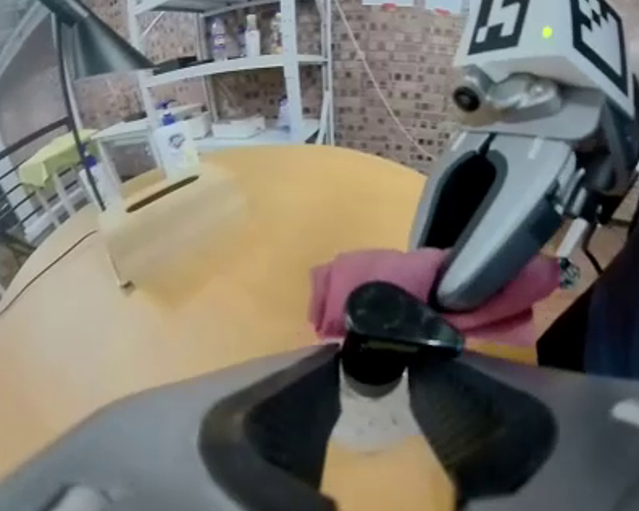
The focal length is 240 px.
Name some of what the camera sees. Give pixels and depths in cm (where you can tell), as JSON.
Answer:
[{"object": "soap dispenser", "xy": [386, 510]}, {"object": "cloth", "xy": [349, 278], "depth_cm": 11.8}]

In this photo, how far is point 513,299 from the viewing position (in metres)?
0.106

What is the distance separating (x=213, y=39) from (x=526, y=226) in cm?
143.8

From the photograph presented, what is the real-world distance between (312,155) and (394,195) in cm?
29.5

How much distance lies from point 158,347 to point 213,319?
0.073 meters

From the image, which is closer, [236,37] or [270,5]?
[270,5]

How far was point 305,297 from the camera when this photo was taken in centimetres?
29.8

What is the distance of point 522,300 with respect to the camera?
0.106m

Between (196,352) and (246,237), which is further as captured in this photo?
(246,237)

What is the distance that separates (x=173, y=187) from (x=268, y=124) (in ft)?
4.069

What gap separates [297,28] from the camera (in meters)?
1.121

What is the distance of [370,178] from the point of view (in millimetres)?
510

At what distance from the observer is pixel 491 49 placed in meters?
0.079

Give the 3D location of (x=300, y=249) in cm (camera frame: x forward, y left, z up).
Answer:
(36.1, 2.7, 0.9)

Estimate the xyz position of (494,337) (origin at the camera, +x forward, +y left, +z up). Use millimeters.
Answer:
(118, -100, -52)

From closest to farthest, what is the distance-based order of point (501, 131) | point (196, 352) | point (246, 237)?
point (501, 131) → point (196, 352) → point (246, 237)

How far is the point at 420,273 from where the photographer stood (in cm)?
11.8

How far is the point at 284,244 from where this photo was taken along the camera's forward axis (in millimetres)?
373
